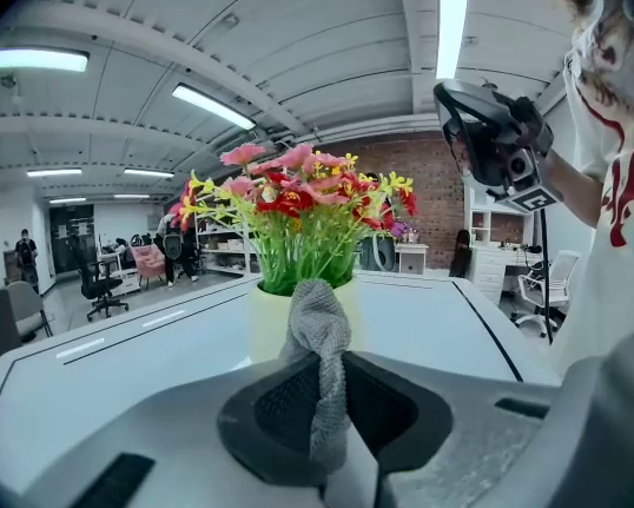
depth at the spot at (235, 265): 3.93 m
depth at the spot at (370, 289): 0.39 m
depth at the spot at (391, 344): 0.18 m
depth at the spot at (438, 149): 2.25 m
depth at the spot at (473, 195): 1.88 m
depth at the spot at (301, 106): 2.43 m
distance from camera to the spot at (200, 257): 4.27 m
